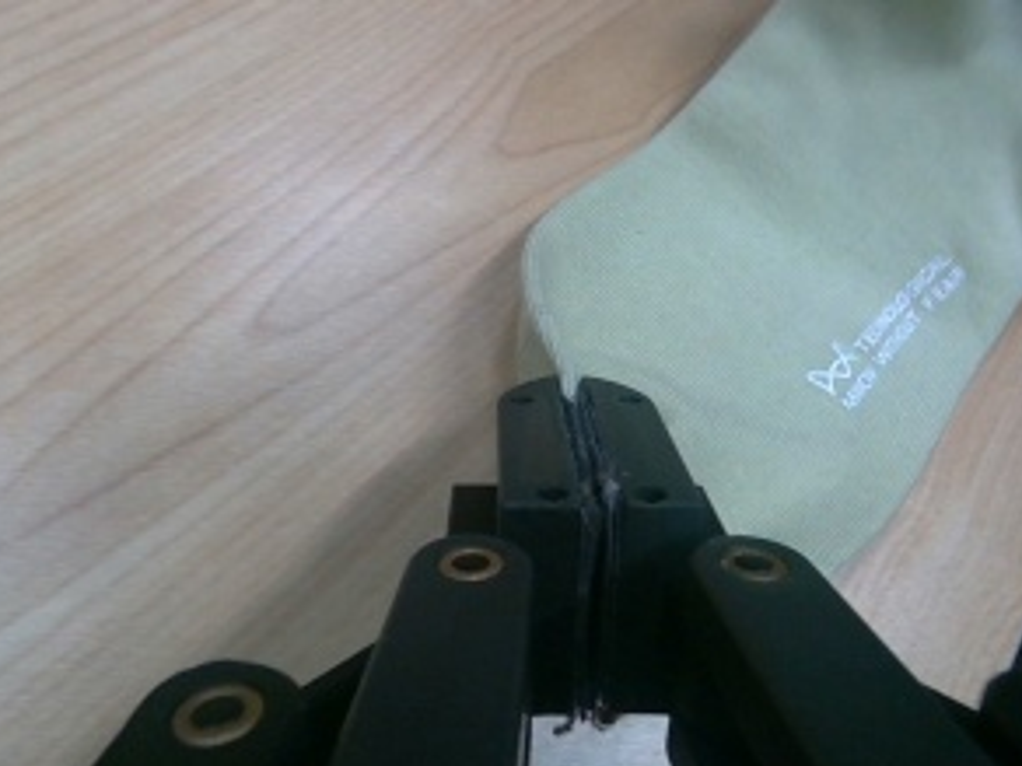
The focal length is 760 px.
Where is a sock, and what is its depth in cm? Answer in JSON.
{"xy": [782, 274], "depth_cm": 13.9}
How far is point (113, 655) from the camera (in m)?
0.094
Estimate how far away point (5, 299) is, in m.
0.109
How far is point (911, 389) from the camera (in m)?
0.142
